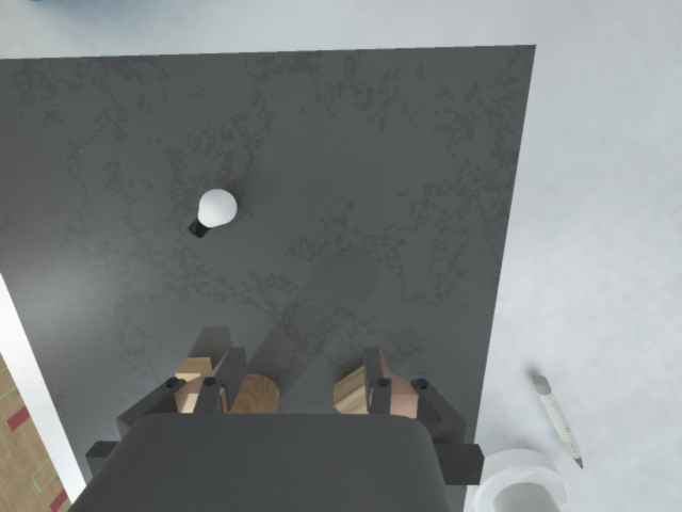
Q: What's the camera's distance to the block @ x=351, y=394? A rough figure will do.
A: Maybe 10 inches.
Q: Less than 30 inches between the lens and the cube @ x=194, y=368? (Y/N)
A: Y.
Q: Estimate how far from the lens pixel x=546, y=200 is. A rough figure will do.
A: That's 9 inches.
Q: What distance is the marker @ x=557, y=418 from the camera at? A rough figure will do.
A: Maybe 11 inches.
